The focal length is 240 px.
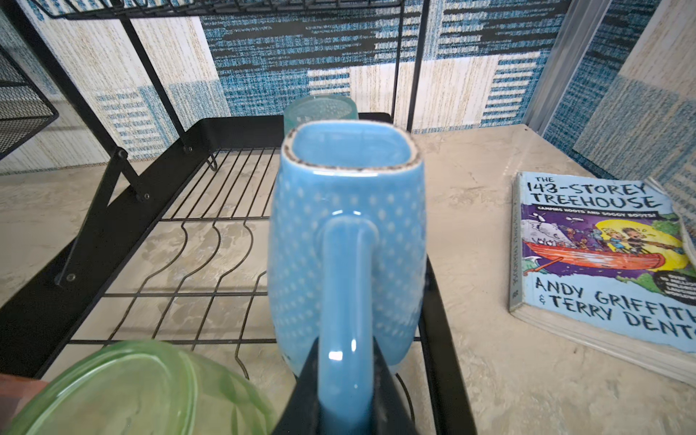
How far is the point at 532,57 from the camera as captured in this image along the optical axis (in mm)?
416

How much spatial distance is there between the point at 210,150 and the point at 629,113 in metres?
0.611

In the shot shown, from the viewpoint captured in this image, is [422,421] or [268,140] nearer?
[422,421]

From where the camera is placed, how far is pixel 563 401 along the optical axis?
6.84 inches

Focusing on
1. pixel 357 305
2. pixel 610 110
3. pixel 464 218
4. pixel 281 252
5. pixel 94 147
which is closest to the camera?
pixel 357 305

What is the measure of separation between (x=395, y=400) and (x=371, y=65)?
0.438 metres

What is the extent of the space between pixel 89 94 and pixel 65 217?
19.1 centimetres

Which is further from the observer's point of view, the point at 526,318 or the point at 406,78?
the point at 406,78

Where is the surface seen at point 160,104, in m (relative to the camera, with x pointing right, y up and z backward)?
(-0.309, 0.175, -0.412)

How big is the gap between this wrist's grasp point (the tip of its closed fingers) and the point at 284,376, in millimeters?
118

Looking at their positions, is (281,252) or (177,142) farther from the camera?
(177,142)

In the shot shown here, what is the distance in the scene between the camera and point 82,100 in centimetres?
20.0

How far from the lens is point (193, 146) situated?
1.136ft

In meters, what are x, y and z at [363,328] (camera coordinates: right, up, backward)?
(0.006, -0.032, -0.075)

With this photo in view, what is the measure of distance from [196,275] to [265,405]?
0.533 feet

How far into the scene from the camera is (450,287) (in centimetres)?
23.7

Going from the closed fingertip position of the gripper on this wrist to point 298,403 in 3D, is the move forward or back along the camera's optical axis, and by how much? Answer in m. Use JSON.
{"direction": "back", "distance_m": 0.032}

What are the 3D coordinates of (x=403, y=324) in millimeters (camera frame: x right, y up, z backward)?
(27, -46, -111)

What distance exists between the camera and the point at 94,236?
213 millimetres

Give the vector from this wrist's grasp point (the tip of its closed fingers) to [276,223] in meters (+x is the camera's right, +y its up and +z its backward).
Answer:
(-0.028, 0.048, -0.004)

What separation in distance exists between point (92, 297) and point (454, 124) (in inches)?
21.99

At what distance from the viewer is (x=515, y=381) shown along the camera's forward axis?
18.2 cm

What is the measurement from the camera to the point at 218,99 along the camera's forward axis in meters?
0.416

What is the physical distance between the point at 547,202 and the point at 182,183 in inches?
17.80

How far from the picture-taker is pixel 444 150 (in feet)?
1.322

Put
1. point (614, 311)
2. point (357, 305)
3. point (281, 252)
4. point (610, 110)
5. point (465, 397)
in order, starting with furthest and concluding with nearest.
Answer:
point (610, 110), point (614, 311), point (465, 397), point (281, 252), point (357, 305)

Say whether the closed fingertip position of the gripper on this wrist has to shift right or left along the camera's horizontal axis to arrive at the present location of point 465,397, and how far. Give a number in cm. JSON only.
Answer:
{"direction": "right", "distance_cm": 5.9}
